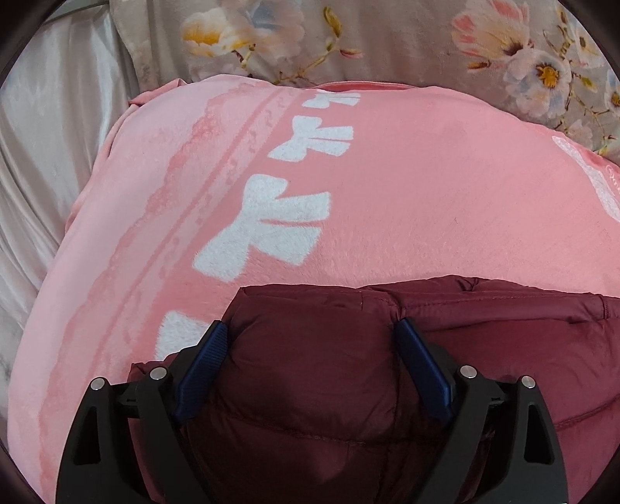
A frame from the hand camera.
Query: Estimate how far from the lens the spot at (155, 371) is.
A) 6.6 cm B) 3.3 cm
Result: A
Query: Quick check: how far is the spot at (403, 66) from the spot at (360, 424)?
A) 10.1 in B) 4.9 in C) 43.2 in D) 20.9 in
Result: D
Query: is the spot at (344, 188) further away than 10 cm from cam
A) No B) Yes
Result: B
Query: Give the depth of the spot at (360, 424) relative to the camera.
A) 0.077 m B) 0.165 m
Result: A
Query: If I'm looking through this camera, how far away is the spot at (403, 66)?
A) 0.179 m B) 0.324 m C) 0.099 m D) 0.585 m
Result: B
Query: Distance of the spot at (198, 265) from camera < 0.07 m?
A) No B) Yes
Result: A
